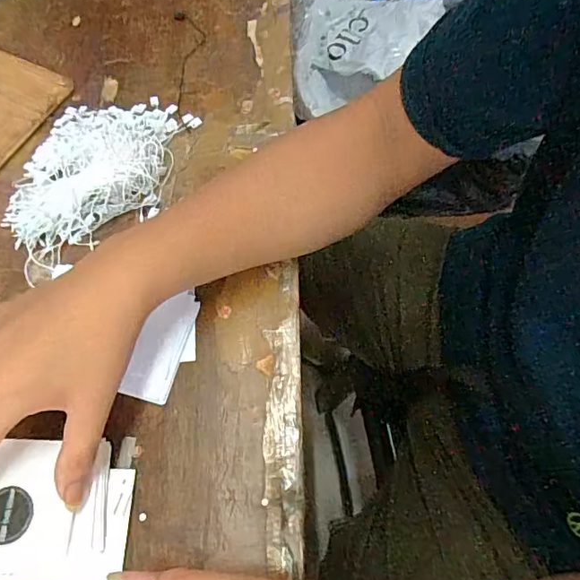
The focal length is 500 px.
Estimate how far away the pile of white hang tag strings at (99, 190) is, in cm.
39.9
